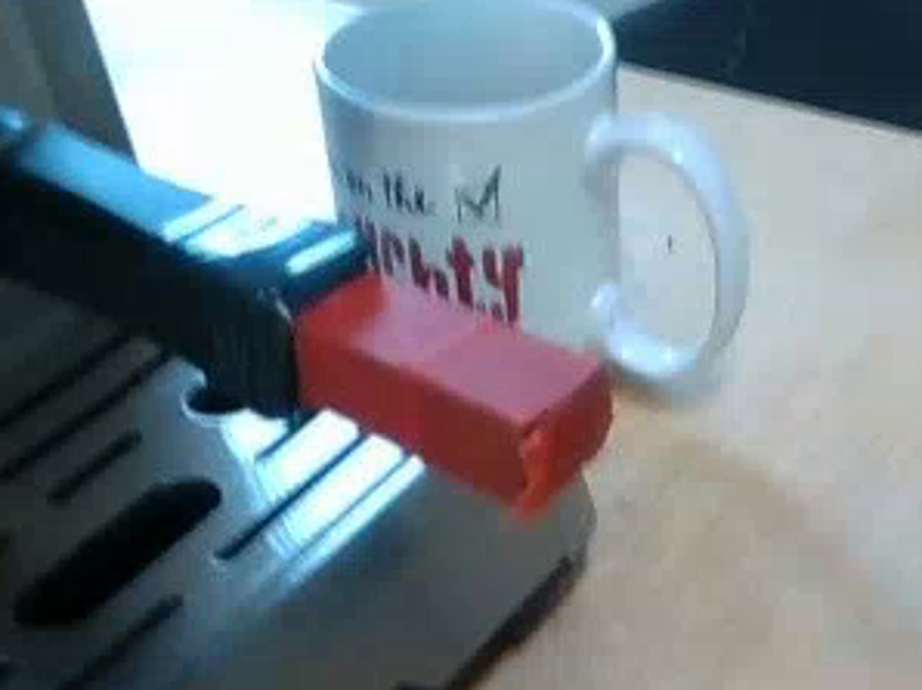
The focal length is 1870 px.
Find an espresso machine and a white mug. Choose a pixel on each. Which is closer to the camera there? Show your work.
Espresso machine: at (26, 601), depth ≈ 39.5 cm
White mug: at (481, 143), depth ≈ 48.0 cm
Compare the depths: 39.5 < 48.0
Closer to the camera: espresso machine
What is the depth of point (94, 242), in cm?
30.7
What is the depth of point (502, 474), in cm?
26.6
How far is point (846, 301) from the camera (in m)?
0.586
